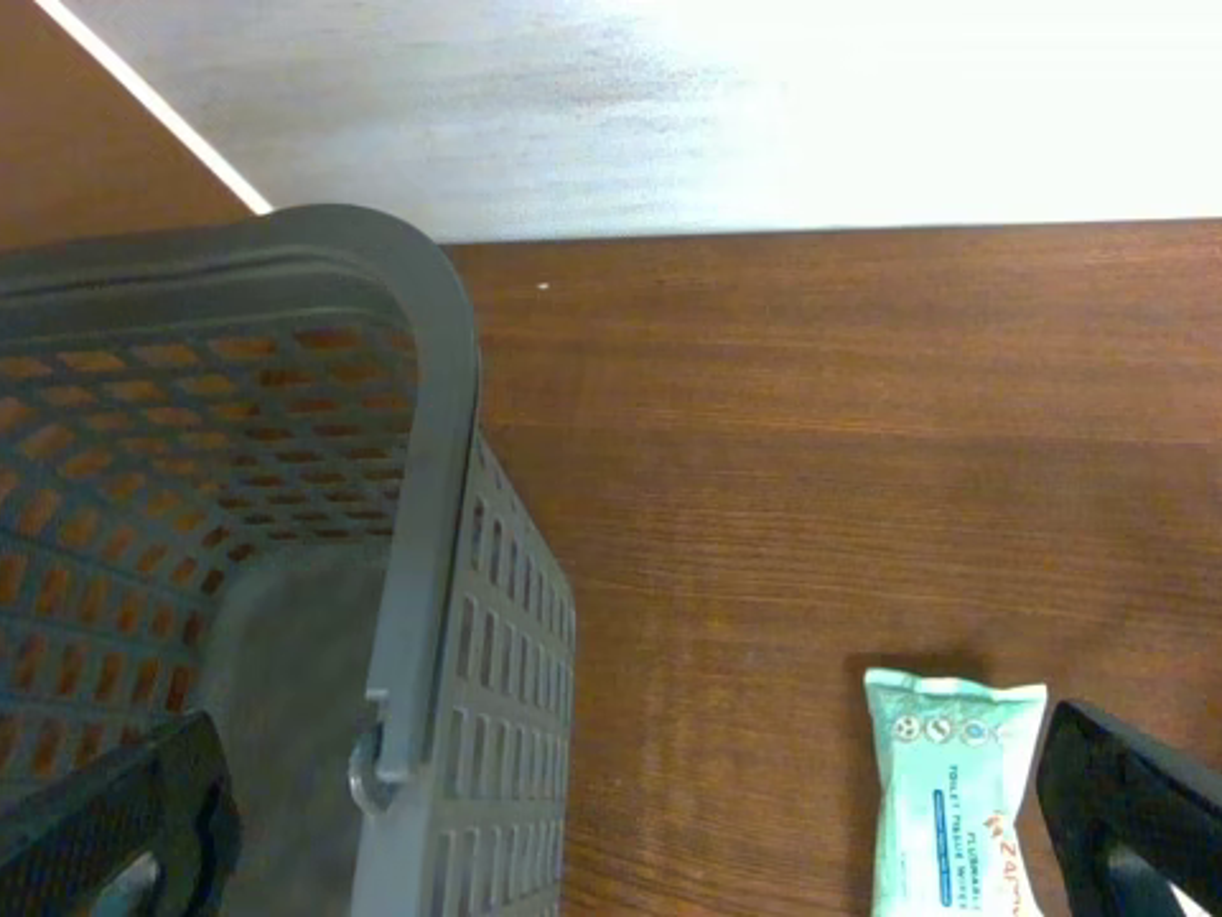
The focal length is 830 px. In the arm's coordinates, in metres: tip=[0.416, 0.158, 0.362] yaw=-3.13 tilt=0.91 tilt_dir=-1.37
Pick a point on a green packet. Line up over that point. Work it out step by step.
Green packet: at (955, 727)
Going straight down, the gripper lands at: (805, 821)
Offset right in the image ≈ 0.076 m
Offset up in the image ≈ 0.042 m
Image right, in the arm's axes = (cos(yaw), sin(yaw)) = (cos(-3.13), sin(-3.13)) = (-1.000, -0.012)
Image up, in the arm's axes = (-sin(yaw), cos(yaw)) = (0.012, -1.000)
Move = offset right × image right + offset up × image up = 0.076 × (-1.000, -0.012) + 0.042 × (0.012, -1.000) = (-0.075, -0.043) m
New position = tip + move = (0.416, 0.158) + (-0.075, -0.043) = (0.341, 0.115) m
Distance to move = √((-0.075)² + (-0.043)²) = 0.086 m
Already lined up (within 0.02 m)? 0.086 ≥ 0.02, so no
